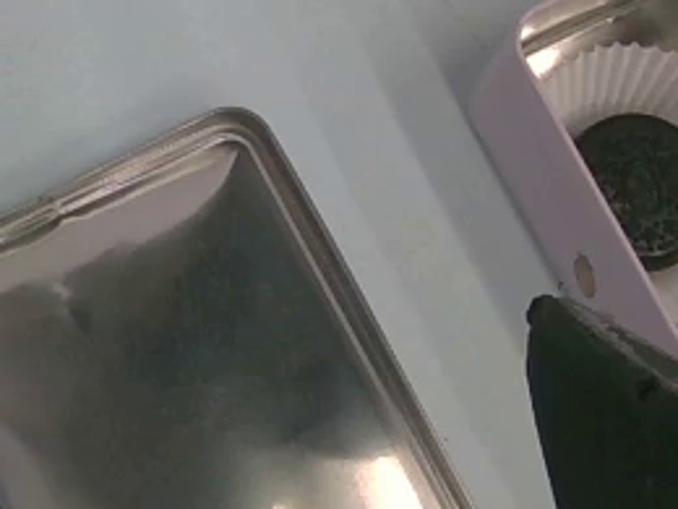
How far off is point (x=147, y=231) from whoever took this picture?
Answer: 29.0 cm
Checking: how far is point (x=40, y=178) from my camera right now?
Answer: 29.1 cm
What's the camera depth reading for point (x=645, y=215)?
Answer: 30.3 cm
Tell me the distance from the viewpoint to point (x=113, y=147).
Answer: 29.7 cm
